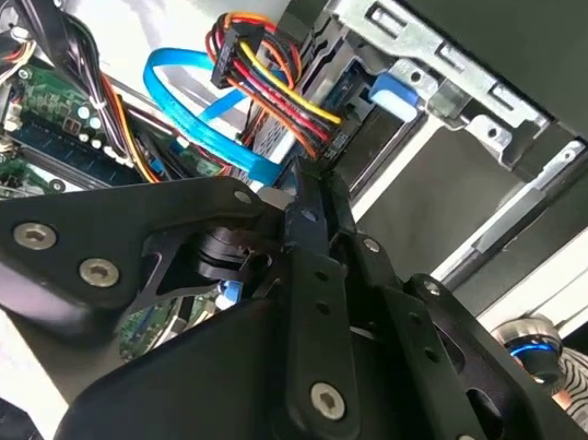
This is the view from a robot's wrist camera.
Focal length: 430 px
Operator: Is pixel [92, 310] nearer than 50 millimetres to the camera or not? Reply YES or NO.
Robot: NO
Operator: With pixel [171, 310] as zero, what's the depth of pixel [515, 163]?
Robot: around -172 millimetres
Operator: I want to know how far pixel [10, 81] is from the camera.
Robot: around 276 millimetres
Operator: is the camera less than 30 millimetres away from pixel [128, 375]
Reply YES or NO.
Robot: NO
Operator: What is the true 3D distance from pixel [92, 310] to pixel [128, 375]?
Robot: around 12 millimetres
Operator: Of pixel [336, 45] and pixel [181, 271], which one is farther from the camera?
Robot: pixel [336, 45]
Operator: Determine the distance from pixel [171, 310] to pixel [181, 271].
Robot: around 233 millimetres
